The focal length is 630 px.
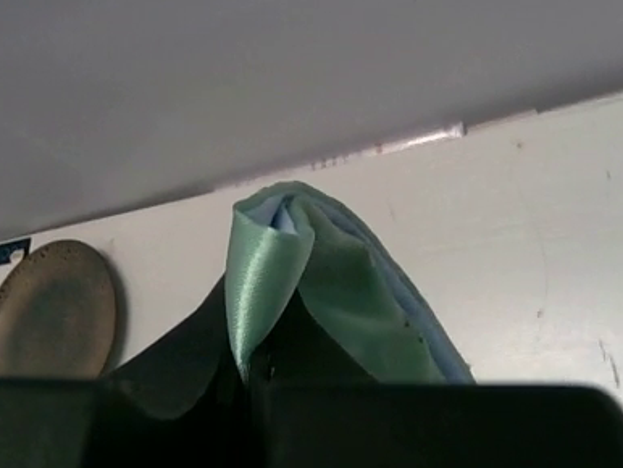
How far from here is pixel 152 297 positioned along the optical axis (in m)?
0.735

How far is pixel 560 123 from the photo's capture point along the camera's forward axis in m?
0.579

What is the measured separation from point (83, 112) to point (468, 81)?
35.9 cm

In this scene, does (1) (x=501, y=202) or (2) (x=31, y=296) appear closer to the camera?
(1) (x=501, y=202)

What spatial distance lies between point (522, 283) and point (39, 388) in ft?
1.799

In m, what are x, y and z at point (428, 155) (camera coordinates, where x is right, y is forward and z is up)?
(0.116, 0.630, 0.078)

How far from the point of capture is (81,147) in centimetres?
65.2

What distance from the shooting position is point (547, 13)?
0.475m

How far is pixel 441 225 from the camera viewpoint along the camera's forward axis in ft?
1.962

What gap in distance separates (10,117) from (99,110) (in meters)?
0.092

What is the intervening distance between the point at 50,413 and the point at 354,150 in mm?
644

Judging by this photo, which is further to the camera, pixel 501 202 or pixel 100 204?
pixel 100 204

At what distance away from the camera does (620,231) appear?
52.3cm

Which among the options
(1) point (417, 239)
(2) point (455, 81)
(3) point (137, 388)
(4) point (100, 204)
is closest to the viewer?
(3) point (137, 388)

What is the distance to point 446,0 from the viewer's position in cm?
45.9

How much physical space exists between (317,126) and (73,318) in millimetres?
400

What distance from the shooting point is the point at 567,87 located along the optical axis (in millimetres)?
566

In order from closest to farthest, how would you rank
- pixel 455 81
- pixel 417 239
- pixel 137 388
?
pixel 137 388 → pixel 455 81 → pixel 417 239

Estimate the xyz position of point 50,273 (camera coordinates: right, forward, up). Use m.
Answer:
(-0.346, 0.828, -0.052)

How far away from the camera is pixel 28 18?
0.467 m

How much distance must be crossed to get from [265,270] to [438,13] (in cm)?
42.2

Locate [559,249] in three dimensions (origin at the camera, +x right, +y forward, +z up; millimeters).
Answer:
(208, 541, -12)

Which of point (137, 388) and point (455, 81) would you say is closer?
point (137, 388)
